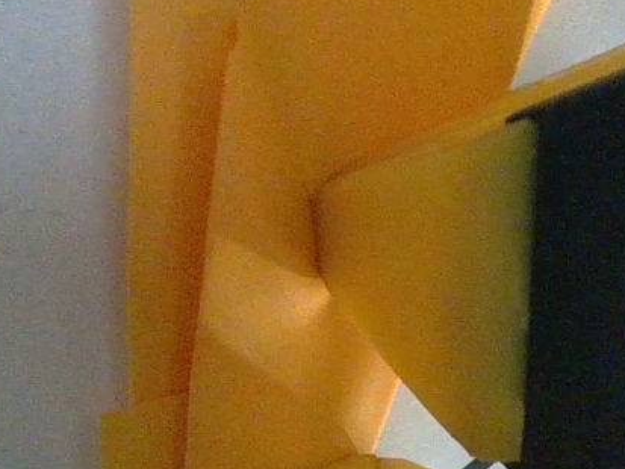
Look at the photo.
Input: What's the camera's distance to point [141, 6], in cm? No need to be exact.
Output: Point [141, 6] sits about 7 cm away.
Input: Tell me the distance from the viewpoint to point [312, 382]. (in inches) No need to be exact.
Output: About 3 in.
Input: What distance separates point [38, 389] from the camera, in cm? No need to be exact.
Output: Around 7 cm.
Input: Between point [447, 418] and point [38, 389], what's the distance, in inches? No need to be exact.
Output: approx 2 in
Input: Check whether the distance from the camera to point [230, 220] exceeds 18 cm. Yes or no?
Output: No
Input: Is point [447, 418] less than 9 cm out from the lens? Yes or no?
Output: Yes
